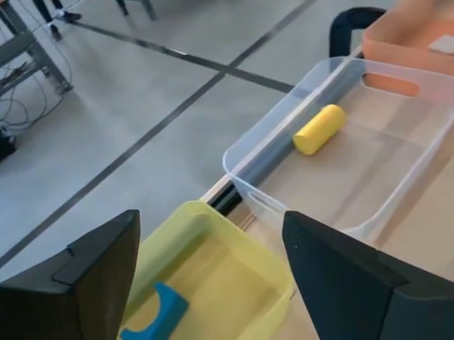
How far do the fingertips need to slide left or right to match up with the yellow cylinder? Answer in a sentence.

Laterally, the yellow cylinder lies away from the gripper tips by 14.7 cm right.

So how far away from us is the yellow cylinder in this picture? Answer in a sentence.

By my estimate, the yellow cylinder is 35.5 cm from the camera.

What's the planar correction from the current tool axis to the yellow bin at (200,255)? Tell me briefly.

The gripper should go 0.2 cm right and 14.2 cm down.

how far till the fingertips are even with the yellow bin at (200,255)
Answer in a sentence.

Measured along the approach axis, the fingertips are short of the yellow bin by 18.6 cm.

